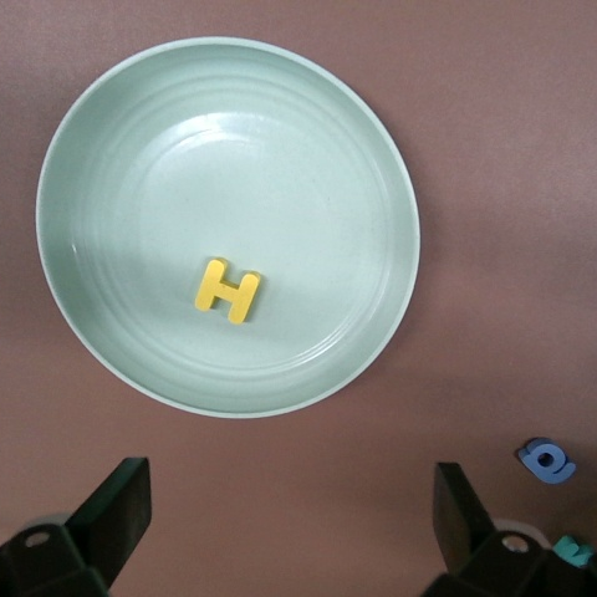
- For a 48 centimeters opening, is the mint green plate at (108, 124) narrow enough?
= Yes
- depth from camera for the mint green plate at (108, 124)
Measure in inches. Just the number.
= 9.6
